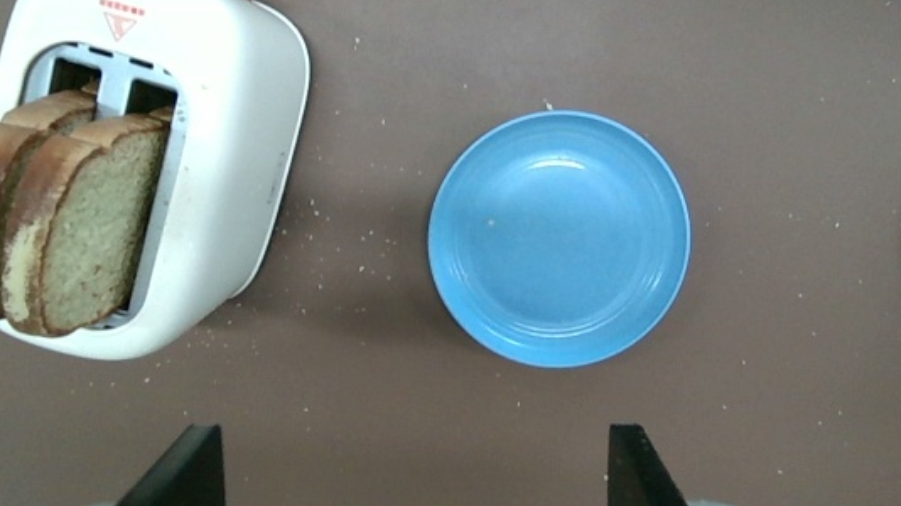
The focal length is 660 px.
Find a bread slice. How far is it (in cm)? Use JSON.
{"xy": [85, 196], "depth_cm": 29.8}
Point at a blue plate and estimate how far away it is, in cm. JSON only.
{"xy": [561, 226], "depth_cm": 51.1}
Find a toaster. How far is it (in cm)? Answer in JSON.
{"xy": [162, 36], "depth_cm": 33.7}
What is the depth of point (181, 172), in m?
0.346
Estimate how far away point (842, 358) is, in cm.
53.7
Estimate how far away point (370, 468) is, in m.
0.542
